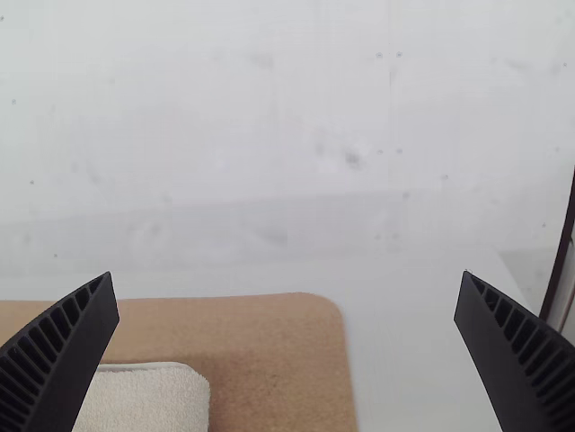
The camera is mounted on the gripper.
<question>Where in the image do you see the towel, and how far from the camera (in mm)?</question>
<answer>145,400, 312 mm</answer>
